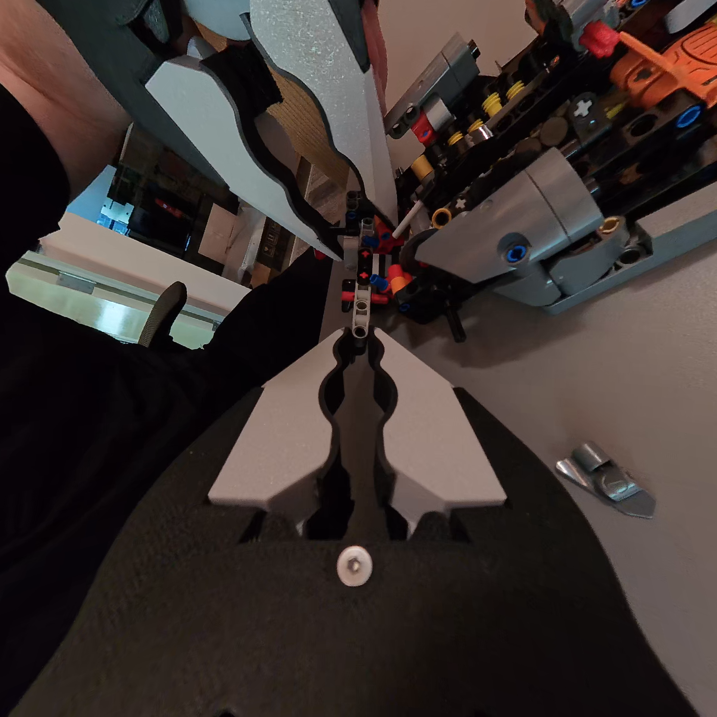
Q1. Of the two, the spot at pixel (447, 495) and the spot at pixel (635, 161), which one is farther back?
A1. The spot at pixel (635, 161)

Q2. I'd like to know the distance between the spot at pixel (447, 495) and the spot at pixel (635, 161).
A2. ~0.112m

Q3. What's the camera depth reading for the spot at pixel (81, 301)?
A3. ~1.377m

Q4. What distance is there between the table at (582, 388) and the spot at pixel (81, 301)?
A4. ~1.872m

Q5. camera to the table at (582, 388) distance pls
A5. ~0.101m

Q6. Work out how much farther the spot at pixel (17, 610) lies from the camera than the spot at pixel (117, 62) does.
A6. ~0.074m

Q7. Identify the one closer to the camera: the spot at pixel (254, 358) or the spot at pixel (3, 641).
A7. The spot at pixel (3, 641)

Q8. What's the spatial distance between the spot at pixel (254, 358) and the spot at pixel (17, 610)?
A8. ~0.280m

